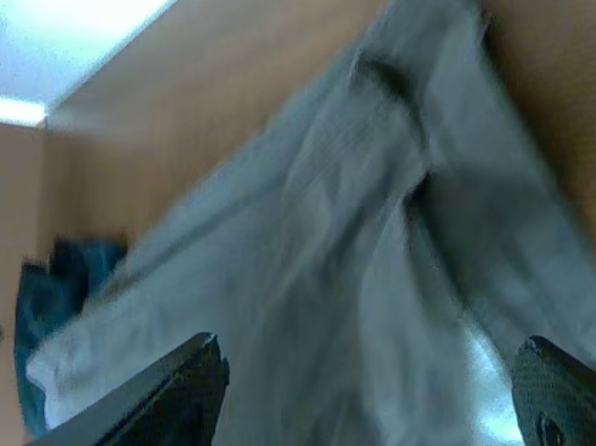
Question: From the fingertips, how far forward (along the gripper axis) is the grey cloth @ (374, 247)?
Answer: 5 inches

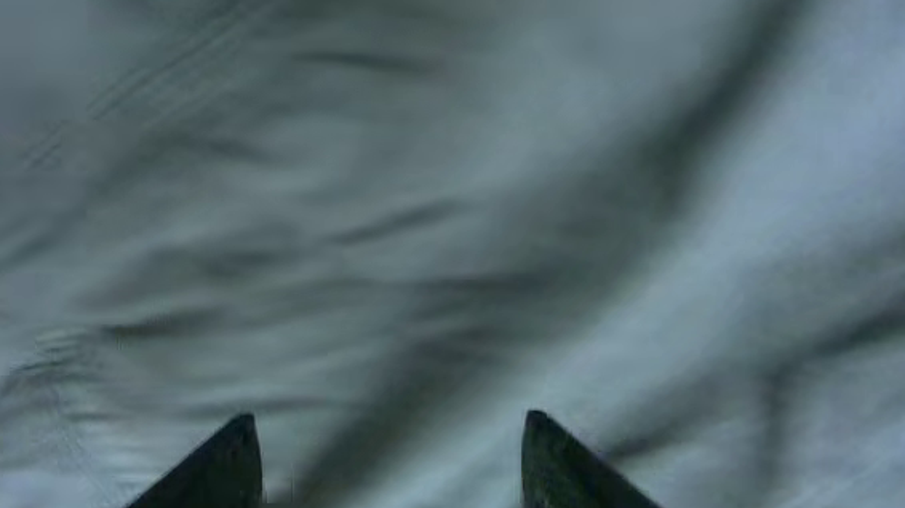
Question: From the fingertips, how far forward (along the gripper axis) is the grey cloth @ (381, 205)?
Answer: 3 inches

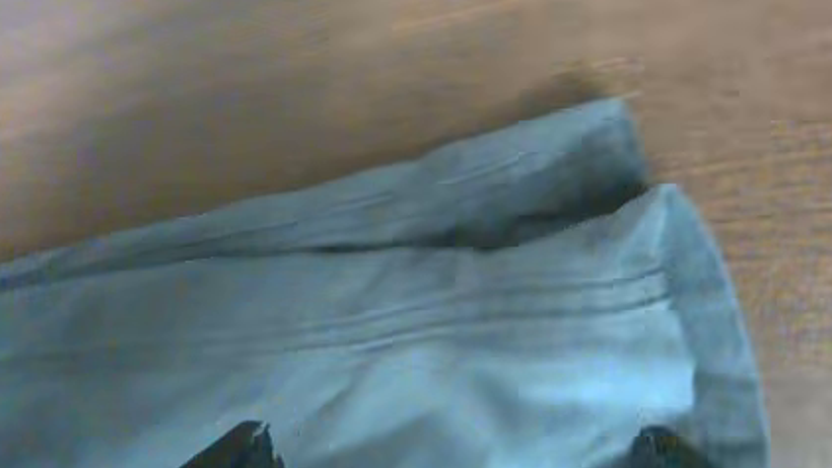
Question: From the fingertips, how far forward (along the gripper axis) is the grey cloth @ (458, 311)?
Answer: 5 inches

